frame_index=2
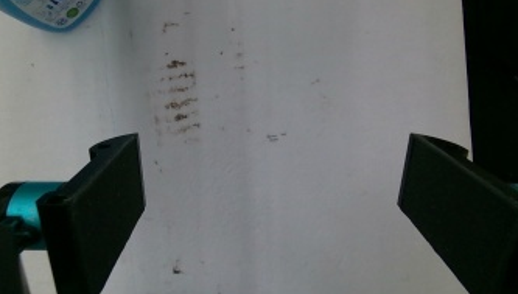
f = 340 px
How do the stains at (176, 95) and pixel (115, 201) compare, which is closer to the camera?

Pixel (115, 201)

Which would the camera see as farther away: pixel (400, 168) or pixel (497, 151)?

Pixel (497, 151)

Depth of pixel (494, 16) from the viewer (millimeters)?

383 mm

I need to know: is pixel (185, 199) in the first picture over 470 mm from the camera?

No

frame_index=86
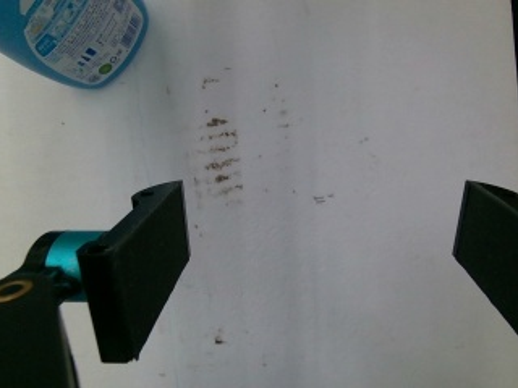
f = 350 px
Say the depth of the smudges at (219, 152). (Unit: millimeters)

290 mm

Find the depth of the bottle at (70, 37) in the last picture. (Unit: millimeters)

233 mm

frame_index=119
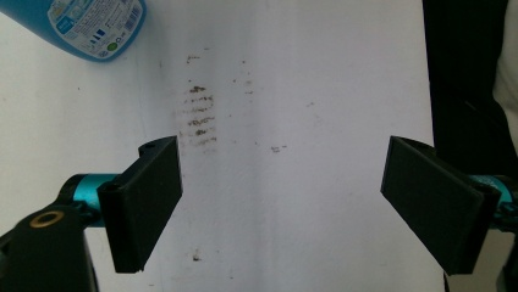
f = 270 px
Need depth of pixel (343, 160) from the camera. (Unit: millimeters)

275 mm

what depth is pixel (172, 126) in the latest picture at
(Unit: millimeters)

282 mm

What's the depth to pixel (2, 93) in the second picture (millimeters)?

314 mm

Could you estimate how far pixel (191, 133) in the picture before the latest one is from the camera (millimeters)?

292 mm

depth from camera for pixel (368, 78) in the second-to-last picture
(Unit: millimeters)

269 mm

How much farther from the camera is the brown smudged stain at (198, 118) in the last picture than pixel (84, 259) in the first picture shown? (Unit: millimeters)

214 mm

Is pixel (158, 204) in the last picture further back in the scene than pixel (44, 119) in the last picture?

No

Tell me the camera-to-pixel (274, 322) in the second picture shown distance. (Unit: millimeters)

292 mm

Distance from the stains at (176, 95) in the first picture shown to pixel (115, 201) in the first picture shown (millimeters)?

218 mm

